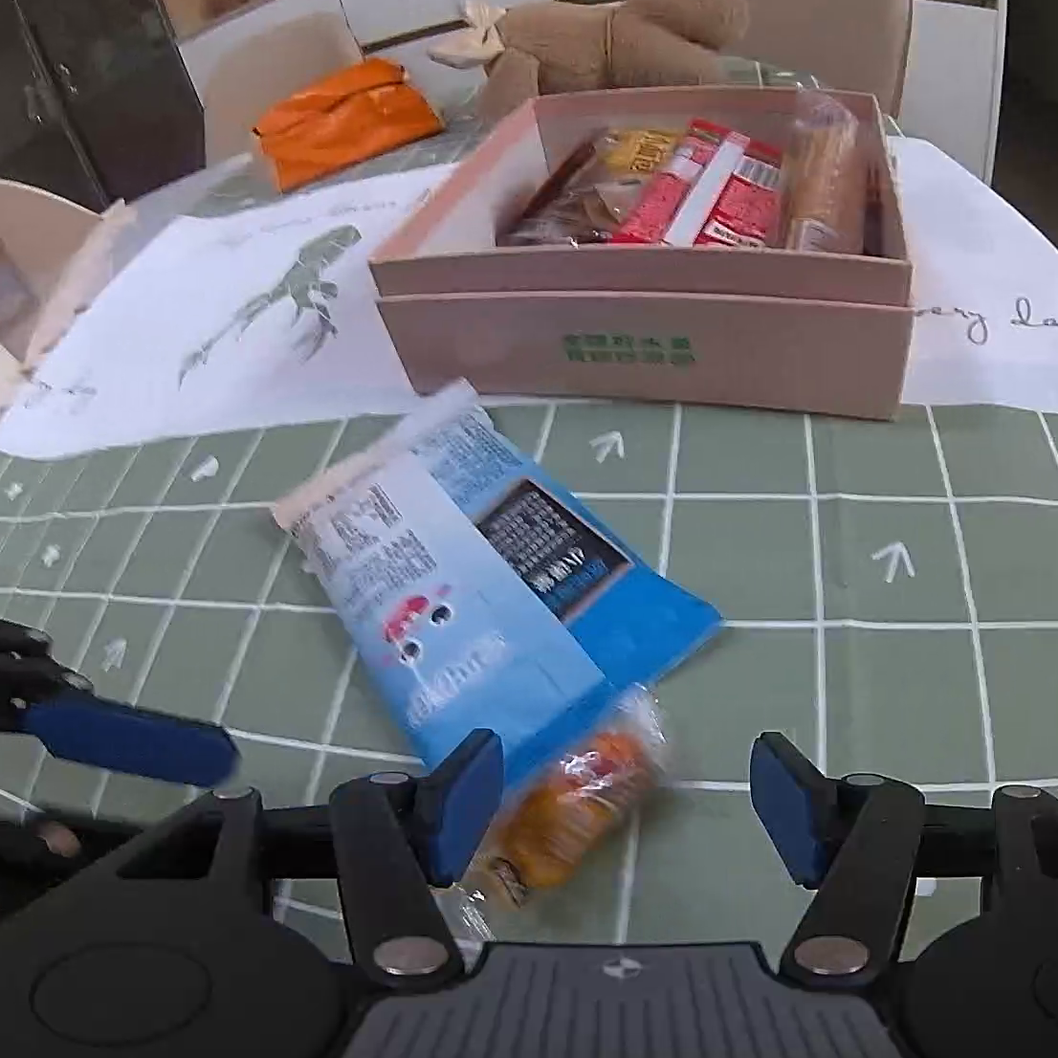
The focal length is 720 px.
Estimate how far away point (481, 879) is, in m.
0.16
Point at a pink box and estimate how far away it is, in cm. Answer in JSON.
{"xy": [790, 331], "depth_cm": 22.4}
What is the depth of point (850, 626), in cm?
20.0
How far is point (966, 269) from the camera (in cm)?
30.0
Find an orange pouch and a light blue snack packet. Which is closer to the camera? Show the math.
Orange pouch: pixel (364, 111), depth ≈ 48.4 cm
Light blue snack packet: pixel (487, 603), depth ≈ 20.6 cm
Depths: 20.6 < 48.4
Closer: light blue snack packet
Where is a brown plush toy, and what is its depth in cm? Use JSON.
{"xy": [668, 33], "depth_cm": 43.0}
